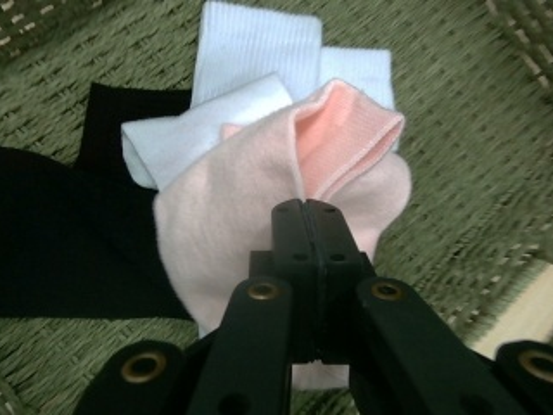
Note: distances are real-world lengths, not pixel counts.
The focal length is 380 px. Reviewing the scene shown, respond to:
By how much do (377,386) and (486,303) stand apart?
0.13m

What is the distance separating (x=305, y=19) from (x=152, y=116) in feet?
0.34

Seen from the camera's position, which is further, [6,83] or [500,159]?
[500,159]

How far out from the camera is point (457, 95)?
0.839 feet

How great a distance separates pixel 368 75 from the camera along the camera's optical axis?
0.23 meters

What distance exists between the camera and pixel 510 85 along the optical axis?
0.27 m

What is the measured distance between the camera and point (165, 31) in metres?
0.21

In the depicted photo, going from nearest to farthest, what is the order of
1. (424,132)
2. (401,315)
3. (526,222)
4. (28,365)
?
(401,315), (28,365), (526,222), (424,132)

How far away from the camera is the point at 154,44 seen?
0.690ft

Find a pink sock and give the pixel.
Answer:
(247, 225)

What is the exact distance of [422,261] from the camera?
0.771 feet

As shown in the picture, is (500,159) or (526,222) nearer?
(526,222)

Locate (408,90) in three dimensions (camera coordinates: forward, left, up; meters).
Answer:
(0.247, -0.086, 0.076)

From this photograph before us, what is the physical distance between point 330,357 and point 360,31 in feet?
0.72

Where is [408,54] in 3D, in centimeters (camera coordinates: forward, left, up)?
(25.0, -8.8, 10.2)

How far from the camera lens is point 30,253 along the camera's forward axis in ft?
0.57

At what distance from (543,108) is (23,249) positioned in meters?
0.34

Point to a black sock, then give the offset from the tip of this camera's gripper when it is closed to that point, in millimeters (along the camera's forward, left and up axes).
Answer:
(31, 225), offset (59, 122, -1)

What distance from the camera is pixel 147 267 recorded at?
0.602 feet
